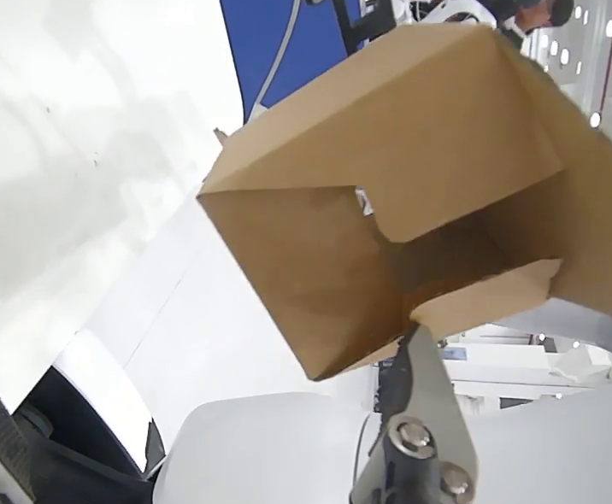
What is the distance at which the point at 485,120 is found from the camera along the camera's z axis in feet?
0.40

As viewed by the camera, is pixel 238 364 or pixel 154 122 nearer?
pixel 154 122

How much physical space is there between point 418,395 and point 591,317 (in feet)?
1.64

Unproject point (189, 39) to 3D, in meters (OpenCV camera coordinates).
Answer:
(-0.134, -0.246, 0.491)

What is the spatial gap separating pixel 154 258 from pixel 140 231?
125.0 centimetres

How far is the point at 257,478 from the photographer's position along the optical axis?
13.54 inches

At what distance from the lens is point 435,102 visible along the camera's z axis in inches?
4.68

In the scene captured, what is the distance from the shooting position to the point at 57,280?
0.880 ft

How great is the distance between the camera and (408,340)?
12.5cm

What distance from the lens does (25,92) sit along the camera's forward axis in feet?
0.84

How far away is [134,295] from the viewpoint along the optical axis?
138.8 centimetres

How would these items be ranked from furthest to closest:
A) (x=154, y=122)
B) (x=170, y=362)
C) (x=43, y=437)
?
(x=170, y=362) > (x=43, y=437) > (x=154, y=122)

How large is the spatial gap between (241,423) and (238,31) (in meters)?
1.04

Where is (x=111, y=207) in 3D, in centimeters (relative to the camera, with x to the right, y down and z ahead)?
(-16.5, -4.1, 33.5)

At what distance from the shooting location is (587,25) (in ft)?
22.46

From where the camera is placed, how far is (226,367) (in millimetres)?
2172

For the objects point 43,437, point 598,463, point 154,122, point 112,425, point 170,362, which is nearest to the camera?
point 598,463

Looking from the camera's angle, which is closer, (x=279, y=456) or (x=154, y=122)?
(x=279, y=456)

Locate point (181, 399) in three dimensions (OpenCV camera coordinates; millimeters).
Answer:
(-529, 639, 1665)

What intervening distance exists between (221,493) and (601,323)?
17.74 inches

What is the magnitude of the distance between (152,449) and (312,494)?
2.301 feet

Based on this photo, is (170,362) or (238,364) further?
(238,364)

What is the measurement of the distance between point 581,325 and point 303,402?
0.34m
